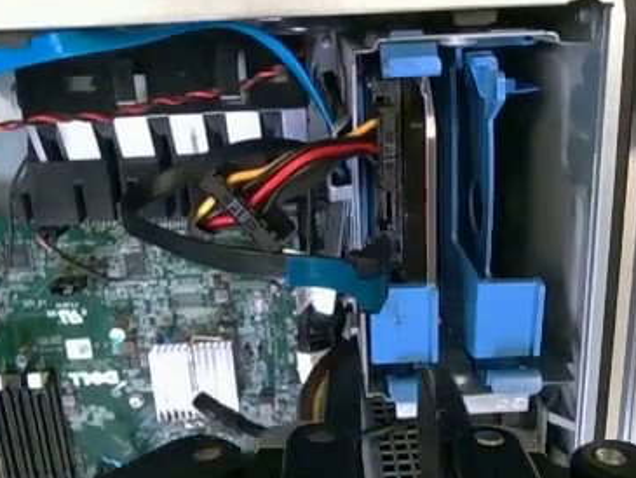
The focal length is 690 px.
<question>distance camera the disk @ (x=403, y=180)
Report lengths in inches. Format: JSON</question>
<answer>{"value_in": 8}</answer>
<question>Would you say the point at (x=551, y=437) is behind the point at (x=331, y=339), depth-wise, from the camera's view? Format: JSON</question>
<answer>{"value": false}</answer>
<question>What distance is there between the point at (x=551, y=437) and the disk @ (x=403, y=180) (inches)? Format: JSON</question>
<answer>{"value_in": 5}</answer>
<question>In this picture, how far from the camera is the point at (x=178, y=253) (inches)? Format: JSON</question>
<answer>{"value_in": 7}</answer>
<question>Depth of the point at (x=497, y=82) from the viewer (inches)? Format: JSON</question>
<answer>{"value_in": 8}</answer>
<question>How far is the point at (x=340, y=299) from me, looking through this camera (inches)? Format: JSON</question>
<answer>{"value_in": 12}</answer>
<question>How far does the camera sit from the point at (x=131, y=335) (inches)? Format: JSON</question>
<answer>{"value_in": 15}</answer>
